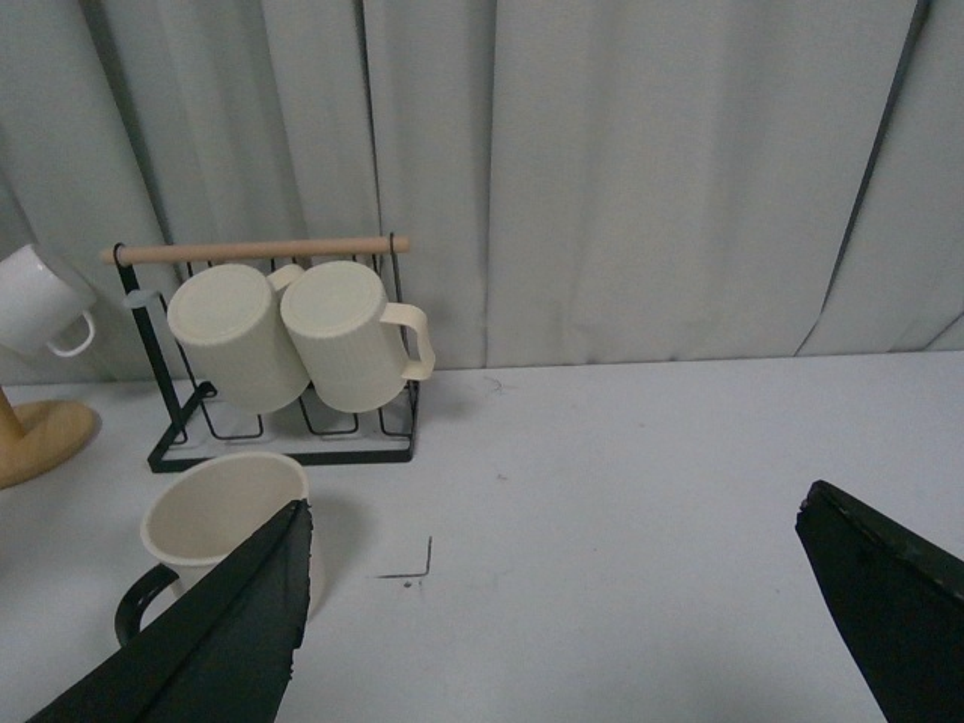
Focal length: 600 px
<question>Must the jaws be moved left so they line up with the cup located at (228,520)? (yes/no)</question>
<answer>Yes.</answer>
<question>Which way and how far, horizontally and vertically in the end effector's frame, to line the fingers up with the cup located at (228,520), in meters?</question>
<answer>Left by 0.176 m; down by 0.213 m.</answer>
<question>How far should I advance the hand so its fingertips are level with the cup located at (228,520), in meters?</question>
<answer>0.213 m.</answer>
